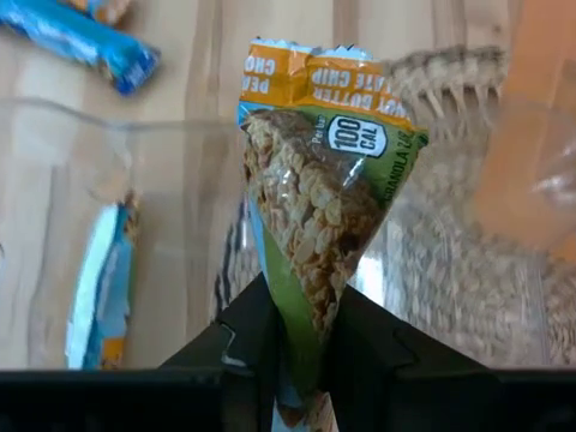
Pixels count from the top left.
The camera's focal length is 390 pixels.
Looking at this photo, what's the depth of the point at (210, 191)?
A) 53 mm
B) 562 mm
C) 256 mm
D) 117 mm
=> C
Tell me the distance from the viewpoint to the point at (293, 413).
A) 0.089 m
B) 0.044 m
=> A
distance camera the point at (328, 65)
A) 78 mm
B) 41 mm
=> A
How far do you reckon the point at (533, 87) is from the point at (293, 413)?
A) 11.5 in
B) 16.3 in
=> A
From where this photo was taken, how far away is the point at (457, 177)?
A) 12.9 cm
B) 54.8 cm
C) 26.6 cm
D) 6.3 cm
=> C
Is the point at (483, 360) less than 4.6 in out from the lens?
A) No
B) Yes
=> A
